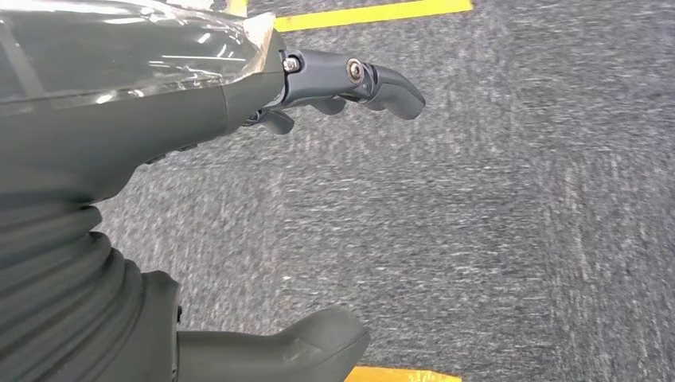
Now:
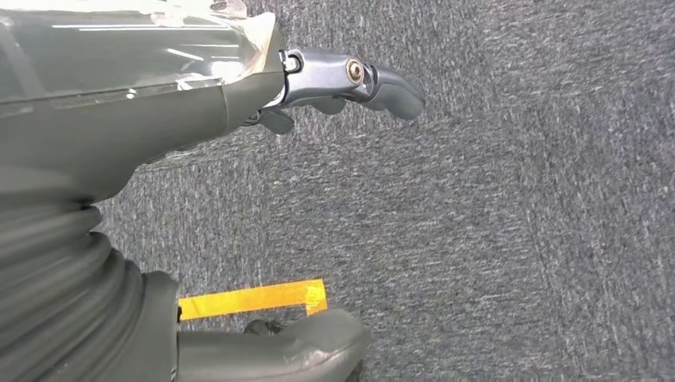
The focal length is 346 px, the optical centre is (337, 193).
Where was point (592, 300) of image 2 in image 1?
out of view
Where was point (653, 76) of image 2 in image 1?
out of view
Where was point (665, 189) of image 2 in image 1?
out of view
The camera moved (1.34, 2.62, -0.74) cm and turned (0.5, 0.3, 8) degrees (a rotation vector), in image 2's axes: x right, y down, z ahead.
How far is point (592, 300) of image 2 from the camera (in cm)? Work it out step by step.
Match in image 1: out of view, so can't triangulate
Depth ≈ 35.8 cm
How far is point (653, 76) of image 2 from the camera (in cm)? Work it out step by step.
Match in image 1: out of view, so can't triangulate
Depth ≈ 35.6 cm
